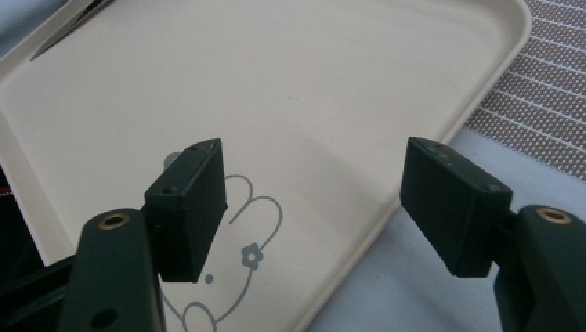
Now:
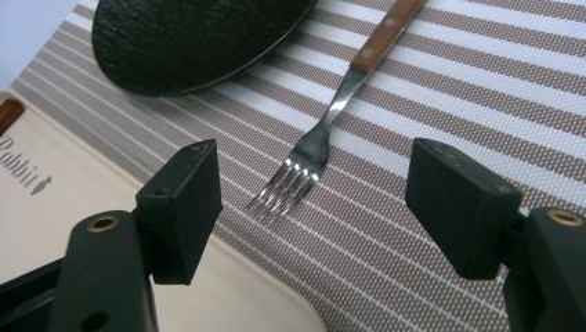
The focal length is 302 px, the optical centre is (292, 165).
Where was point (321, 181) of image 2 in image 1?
out of view
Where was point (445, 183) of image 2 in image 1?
on the gripper
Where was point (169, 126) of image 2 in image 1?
out of view
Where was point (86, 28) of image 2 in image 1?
out of view
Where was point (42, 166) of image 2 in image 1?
out of view
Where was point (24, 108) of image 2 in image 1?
out of view
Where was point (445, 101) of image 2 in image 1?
out of view
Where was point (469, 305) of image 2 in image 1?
out of view
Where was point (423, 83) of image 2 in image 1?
out of view
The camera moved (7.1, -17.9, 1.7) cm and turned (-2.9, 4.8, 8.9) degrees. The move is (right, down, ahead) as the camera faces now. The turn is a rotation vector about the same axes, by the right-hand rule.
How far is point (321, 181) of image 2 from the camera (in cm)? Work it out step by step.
Same point in image 1: out of view, so can't triangulate
Depth: about 17.4 cm
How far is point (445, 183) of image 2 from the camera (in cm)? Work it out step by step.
Same point in image 1: it moves with the camera, so can't triangulate
Depth: about 8.1 cm
